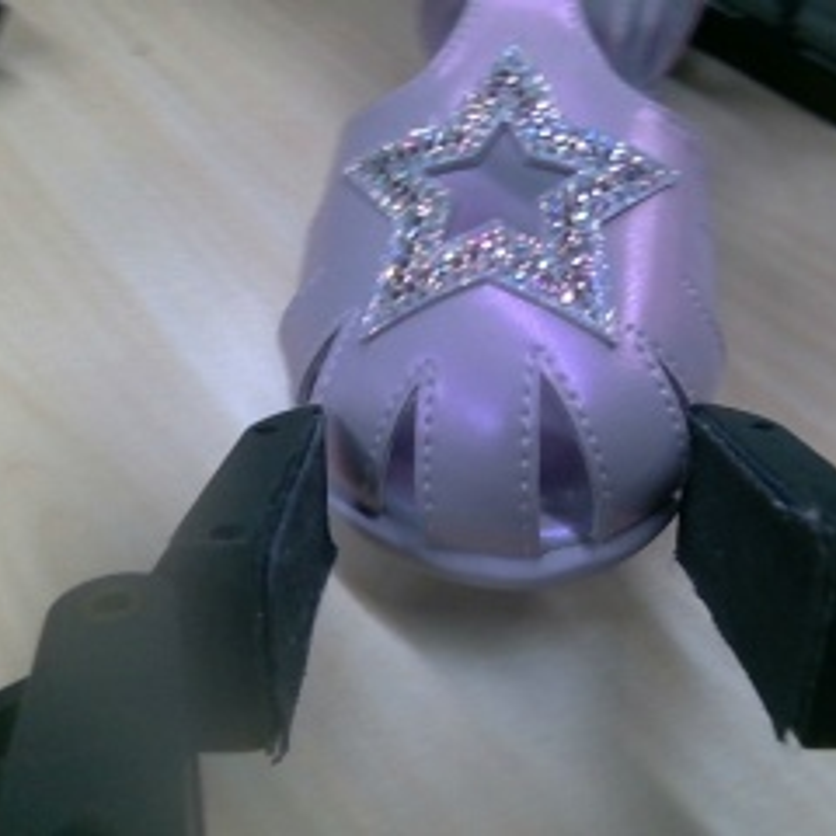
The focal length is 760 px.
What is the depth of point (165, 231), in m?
0.168
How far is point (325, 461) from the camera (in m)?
0.091
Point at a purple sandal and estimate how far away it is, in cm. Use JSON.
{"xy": [503, 339], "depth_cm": 8.5}
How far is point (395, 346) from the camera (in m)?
0.088
